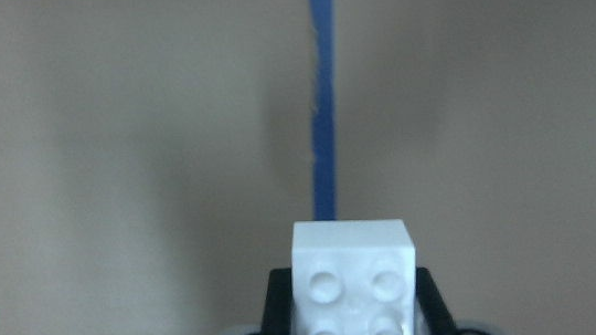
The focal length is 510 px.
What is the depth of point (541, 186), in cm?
22.3
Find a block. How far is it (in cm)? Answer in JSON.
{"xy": [353, 268], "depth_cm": 14.0}
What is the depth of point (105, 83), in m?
0.21
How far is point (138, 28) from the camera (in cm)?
20.5
